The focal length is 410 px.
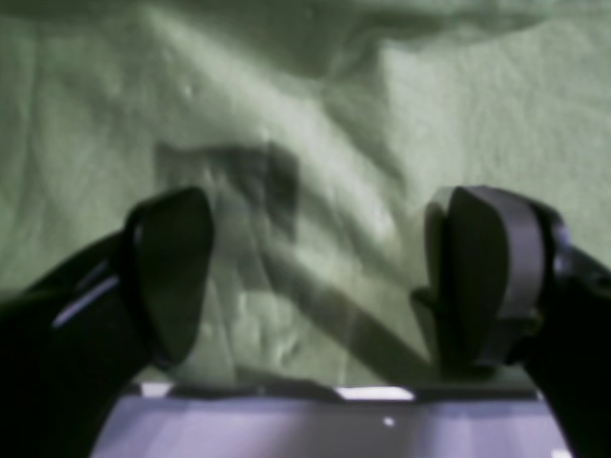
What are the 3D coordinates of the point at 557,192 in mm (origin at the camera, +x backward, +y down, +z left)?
(-103, -10, -66)

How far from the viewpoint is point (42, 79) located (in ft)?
0.384

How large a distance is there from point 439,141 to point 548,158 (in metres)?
0.030

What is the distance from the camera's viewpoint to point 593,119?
105 millimetres

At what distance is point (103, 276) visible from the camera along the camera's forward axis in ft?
0.241

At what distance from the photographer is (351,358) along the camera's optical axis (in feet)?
0.328

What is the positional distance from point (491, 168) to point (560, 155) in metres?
0.019

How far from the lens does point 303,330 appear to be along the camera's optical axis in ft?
0.334

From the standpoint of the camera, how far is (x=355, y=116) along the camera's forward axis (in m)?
0.108

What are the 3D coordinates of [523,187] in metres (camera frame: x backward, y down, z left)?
(-0.104, -0.011, -0.057)

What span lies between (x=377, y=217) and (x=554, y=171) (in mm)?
49

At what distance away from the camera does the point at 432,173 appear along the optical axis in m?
0.104

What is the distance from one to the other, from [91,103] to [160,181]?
28 mm

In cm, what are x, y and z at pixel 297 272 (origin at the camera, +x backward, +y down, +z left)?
(-10.3, 1.1, 0.2)

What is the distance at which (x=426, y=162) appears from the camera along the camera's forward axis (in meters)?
0.105

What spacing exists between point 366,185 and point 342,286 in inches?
1.02

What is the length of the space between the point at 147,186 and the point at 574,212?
0.111 metres

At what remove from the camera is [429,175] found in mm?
104
